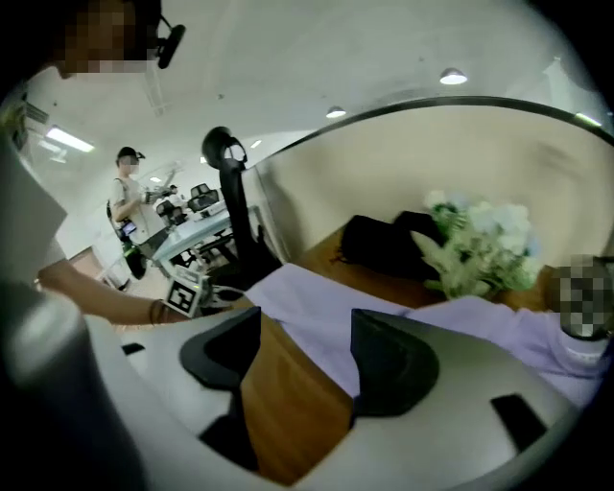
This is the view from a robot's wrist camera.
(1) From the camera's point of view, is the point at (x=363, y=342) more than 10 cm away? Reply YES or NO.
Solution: NO.
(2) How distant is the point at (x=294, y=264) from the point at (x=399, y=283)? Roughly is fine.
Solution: ~20 cm.
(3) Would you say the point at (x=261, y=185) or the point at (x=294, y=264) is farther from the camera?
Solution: The point at (x=261, y=185).
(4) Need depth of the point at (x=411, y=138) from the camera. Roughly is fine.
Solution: ~21 cm.
